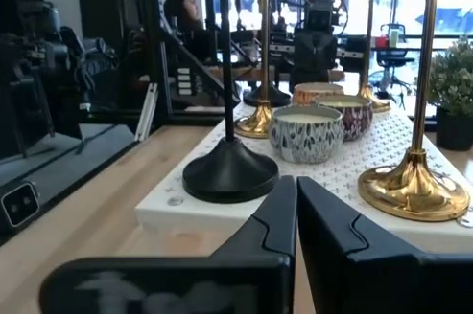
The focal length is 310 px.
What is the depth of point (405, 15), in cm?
325.5
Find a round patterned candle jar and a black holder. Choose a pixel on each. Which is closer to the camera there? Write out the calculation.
Round patterned candle jar: pixel (306, 127), depth ~ 22.6 cm
Black holder: pixel (229, 176), depth ~ 19.4 cm
Depths: 19.4 < 22.6
Answer: black holder
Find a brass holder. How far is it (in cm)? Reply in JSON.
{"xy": [414, 193], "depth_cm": 17.9}
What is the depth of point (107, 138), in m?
0.717
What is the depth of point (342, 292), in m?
0.063
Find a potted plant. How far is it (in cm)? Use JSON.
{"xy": [472, 83], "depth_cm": 53.8}
